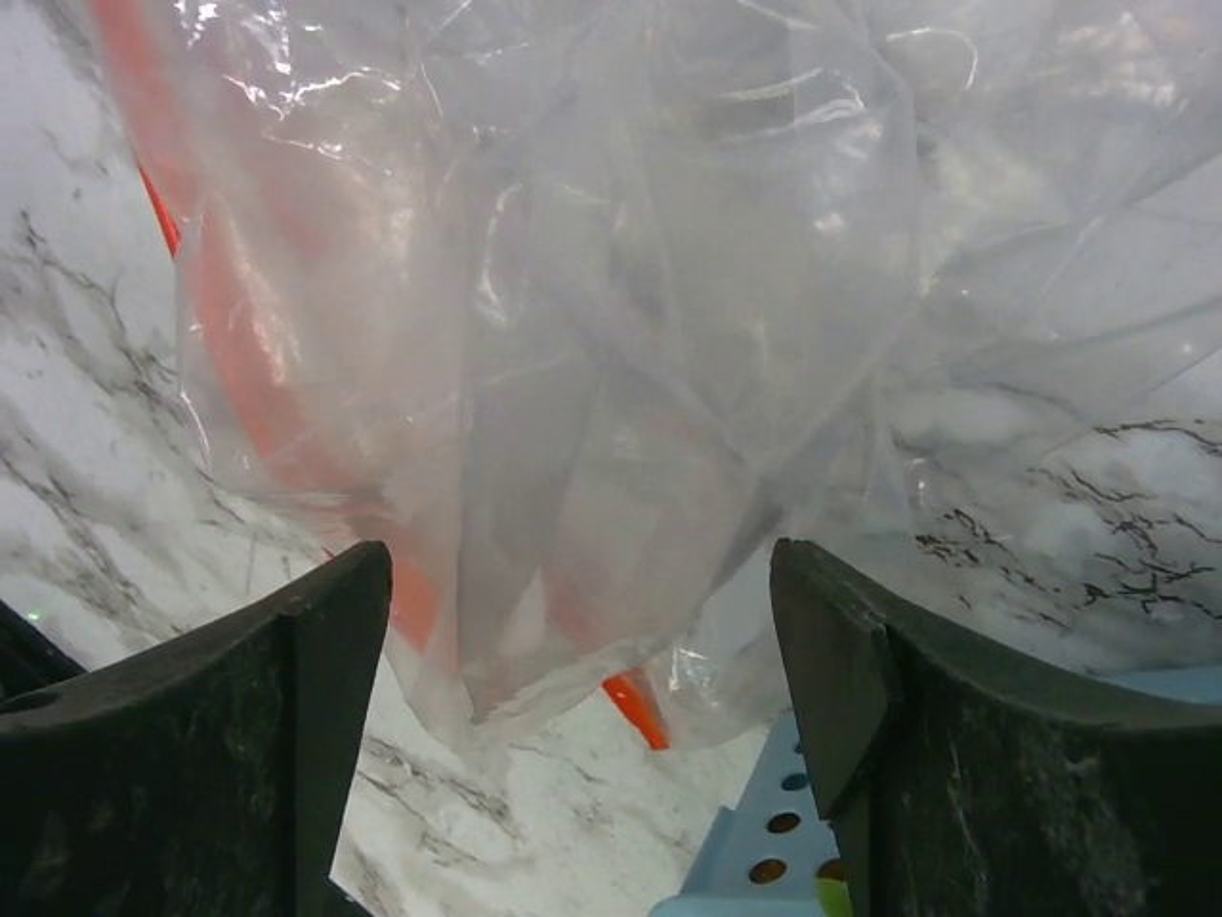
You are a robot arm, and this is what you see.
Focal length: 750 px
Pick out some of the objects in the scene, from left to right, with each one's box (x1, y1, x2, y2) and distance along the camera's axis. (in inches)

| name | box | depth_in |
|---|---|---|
| orange plastic object | [90, 0, 670, 751] | 10.8 |
| clear plastic bag | [94, 0, 1222, 736] | 8.4 |
| light blue plastic basket | [651, 714, 838, 917] | 6.4 |

